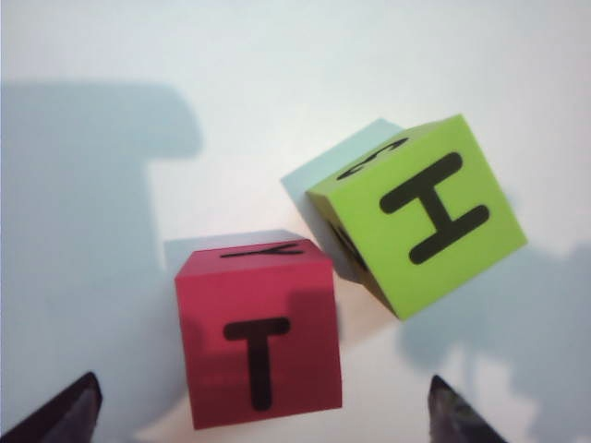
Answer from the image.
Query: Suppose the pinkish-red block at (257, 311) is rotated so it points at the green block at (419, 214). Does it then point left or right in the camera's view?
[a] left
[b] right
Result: b
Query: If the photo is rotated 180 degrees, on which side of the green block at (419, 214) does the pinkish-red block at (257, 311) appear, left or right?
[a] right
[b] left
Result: a
